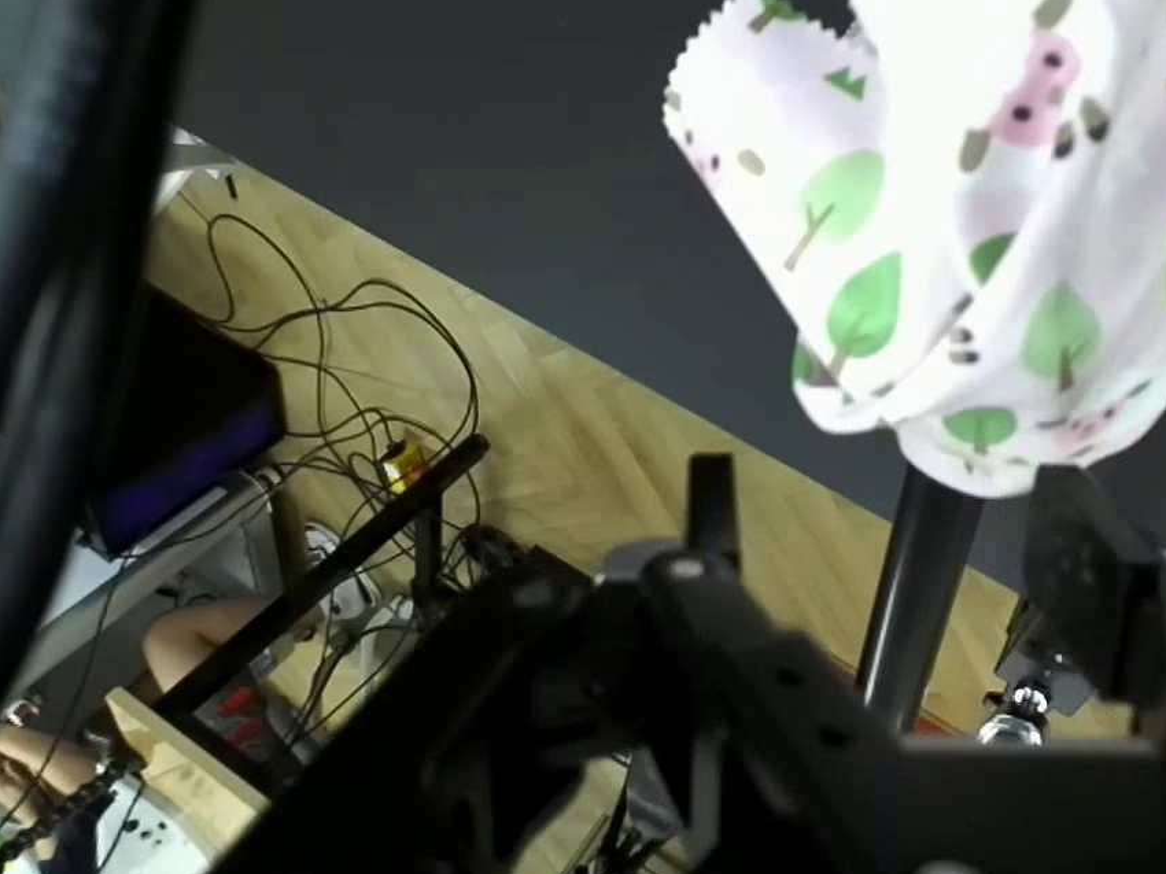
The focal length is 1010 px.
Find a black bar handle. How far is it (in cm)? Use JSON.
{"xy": [919, 590], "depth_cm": 26.4}
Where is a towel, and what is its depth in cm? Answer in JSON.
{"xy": [1043, 207], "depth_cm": 14.9}
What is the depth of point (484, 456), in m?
2.225
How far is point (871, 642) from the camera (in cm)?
28.2
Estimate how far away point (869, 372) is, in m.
0.169
